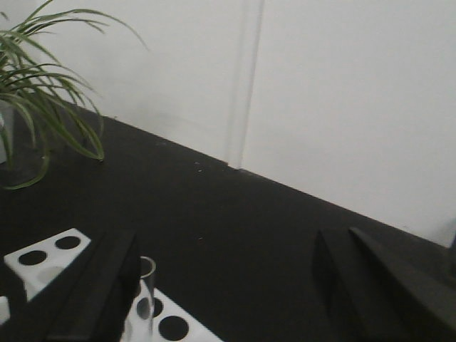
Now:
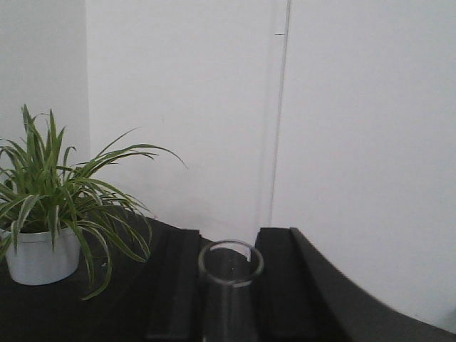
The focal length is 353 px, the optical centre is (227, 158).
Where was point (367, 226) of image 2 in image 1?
[361, 122]
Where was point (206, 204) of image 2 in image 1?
[173, 100]
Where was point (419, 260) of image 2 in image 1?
[418, 162]
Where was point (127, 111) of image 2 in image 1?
out of view
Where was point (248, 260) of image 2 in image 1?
on the gripper
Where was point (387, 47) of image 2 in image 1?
out of view
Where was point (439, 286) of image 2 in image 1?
[438, 194]
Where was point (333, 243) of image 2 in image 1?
[318, 144]
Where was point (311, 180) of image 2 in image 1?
[299, 66]
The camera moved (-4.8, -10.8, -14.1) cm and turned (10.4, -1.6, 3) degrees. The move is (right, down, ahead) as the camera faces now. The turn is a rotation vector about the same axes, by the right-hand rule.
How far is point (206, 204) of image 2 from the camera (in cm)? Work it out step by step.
In image 1: (173, 100)
Lens distortion: small
Without the rotation = (173, 100) rotated by (-10.4, 1.6, -3) degrees = (182, 167)
Disparity in y = 167 - 204 = -37 px
Pixels from centre = 167 - 158 = 9 px
Depth = (focal length * move down - pixels from centre * move ahead) / disparity = (353 * (-10.8) - 9 * (-14.1)) / (-37) = (-3812.4 - (-126.9)) / (-37) = -3685.5 / (-37) = 99.6 cm
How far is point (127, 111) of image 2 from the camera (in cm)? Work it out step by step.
In image 1: out of view, so can't triangulate
Estimated depth: about 114.0 cm
